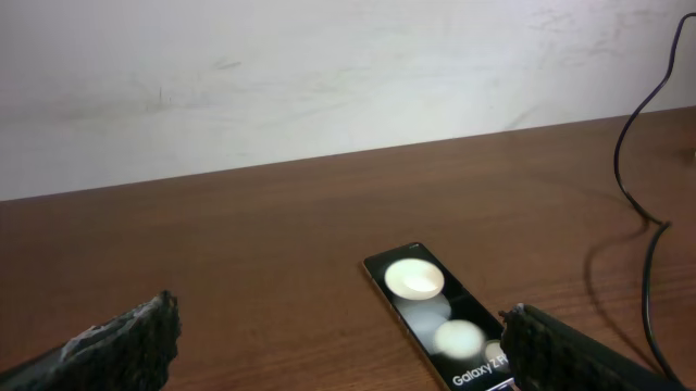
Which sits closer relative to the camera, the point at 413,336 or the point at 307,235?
the point at 413,336

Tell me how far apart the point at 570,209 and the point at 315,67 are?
412mm

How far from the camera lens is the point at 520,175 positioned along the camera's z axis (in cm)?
52.3

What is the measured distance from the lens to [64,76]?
19.41 inches

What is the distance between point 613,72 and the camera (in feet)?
2.173

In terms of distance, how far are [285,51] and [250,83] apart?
0.237ft

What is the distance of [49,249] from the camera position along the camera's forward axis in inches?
17.07

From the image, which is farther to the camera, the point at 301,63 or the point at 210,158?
the point at 210,158

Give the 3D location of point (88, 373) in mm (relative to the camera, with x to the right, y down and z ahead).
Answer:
(-48, 33, 65)

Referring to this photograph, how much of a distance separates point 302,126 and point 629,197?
47.6 centimetres

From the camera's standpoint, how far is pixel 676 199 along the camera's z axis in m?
0.441

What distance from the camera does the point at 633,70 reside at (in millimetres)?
669

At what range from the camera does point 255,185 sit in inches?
21.65

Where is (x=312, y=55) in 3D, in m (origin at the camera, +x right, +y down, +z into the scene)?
(-0.056, -0.219, 0.547)

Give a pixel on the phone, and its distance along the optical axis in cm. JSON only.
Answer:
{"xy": [430, 316], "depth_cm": 29.9}

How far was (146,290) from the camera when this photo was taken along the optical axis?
0.358 meters

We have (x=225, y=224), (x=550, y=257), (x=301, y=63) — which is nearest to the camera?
(x=550, y=257)

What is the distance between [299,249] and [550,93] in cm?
56.6
